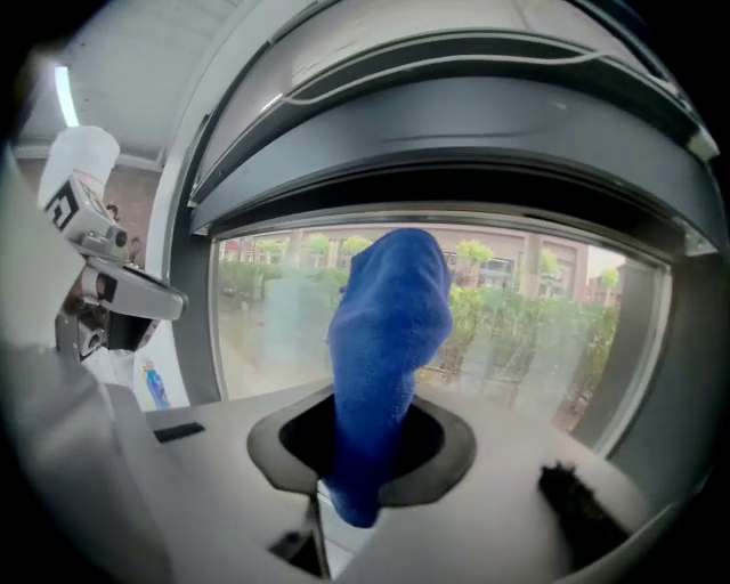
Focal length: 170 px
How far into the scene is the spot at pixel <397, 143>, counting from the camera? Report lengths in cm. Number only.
7
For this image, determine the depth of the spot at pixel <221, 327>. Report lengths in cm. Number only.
46
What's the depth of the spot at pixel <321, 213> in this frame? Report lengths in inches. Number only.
7
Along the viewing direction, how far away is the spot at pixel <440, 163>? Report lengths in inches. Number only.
3
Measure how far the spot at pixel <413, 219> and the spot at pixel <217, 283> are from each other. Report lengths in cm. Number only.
58
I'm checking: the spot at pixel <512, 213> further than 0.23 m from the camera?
Nope.
